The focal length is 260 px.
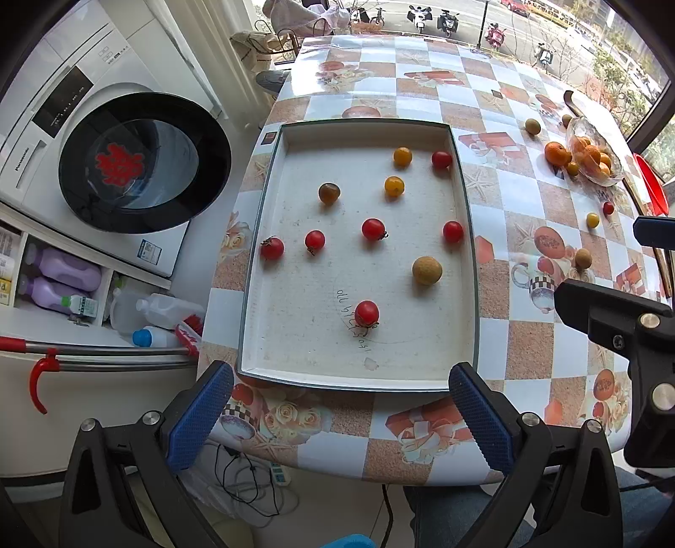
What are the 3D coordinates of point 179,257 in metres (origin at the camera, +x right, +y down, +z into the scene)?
(-0.669, -0.128, 0.929)

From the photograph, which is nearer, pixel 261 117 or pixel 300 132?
pixel 300 132

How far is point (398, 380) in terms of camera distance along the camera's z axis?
22.7 cm

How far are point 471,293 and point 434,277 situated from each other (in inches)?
1.51

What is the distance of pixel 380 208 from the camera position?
265 millimetres

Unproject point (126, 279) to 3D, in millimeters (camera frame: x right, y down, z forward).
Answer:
(-764, -31, 701)

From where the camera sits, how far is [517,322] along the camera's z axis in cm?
22.5

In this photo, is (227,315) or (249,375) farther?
(227,315)

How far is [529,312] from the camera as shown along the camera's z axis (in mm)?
225

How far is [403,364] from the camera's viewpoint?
229mm

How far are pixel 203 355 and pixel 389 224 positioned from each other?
0.249 m

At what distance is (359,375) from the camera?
0.232 meters

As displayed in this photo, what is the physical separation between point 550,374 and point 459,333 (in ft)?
0.422

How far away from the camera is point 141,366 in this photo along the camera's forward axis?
1.321 feet

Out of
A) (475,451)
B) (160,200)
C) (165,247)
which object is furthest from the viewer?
(165,247)

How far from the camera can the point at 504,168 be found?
263 millimetres

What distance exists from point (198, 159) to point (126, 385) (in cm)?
55.2

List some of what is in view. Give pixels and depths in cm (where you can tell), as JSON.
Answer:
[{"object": "washing machine", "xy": [126, 168]}, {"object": "tan round fruit", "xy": [427, 270], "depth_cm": 22.1}, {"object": "white tray", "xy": [472, 269], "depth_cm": 21.4}]
